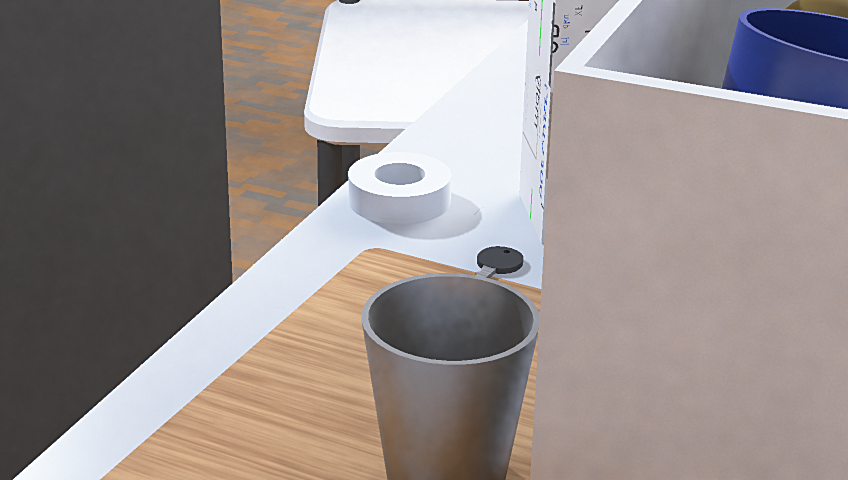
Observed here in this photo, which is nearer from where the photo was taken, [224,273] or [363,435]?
[363,435]

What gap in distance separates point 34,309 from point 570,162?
0.774m

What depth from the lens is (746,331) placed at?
24.81 inches

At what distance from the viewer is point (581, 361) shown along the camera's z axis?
66.7 cm

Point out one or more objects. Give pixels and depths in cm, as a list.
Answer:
- cup [442,397]: 68.7 cm
- key [498,261]: 92.9 cm

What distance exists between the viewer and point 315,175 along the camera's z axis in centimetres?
271.3

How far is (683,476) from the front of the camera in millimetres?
672

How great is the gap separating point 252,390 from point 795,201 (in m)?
0.324

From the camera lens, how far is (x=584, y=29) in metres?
0.896

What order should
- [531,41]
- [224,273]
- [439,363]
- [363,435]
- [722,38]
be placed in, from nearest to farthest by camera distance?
1. [439,363]
2. [363,435]
3. [722,38]
4. [531,41]
5. [224,273]

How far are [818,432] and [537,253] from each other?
33.0 cm

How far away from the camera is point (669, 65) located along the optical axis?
2.505 ft

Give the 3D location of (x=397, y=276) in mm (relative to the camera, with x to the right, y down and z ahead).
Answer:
(-15, 21, 919)

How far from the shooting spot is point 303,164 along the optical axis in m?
2.750

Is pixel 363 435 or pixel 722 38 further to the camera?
pixel 722 38

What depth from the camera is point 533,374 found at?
83.0 cm

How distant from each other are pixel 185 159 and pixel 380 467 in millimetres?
770

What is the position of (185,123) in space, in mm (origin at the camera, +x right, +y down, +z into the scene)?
(-218, -106, 1464)
